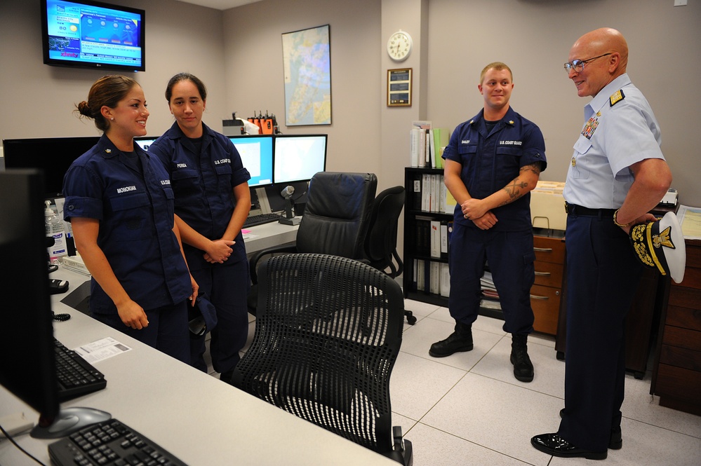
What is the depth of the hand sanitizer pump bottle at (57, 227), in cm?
247.9
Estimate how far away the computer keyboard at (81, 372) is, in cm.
116.8
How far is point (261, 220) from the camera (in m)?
3.285
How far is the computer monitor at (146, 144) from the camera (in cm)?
276.4
